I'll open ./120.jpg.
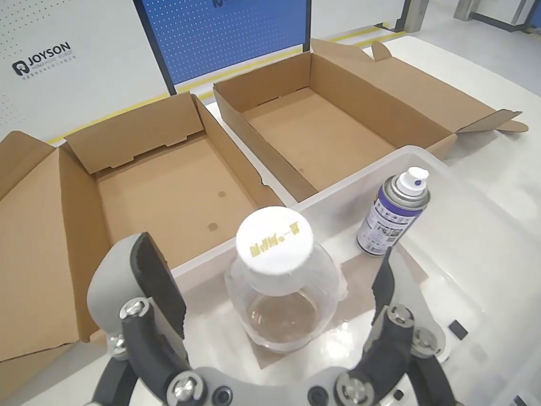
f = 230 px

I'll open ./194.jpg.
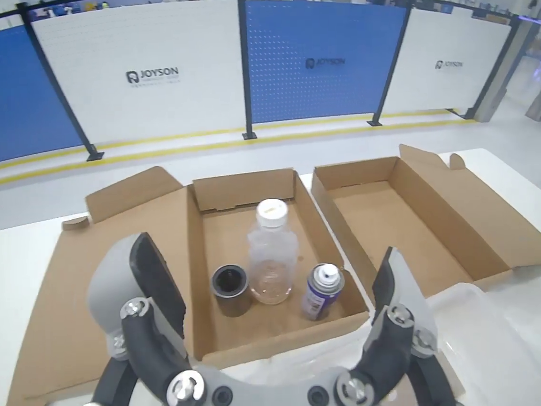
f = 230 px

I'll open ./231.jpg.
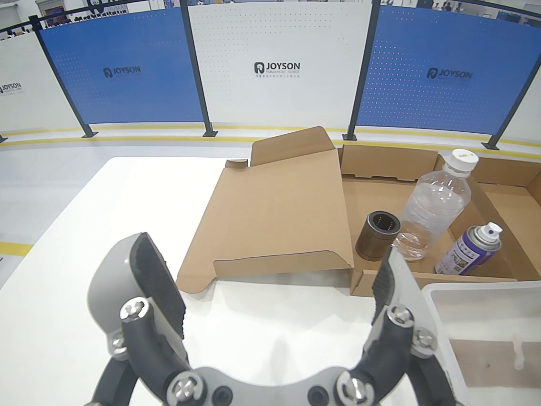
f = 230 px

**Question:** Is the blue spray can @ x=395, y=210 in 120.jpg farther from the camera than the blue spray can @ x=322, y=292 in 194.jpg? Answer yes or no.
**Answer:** No.

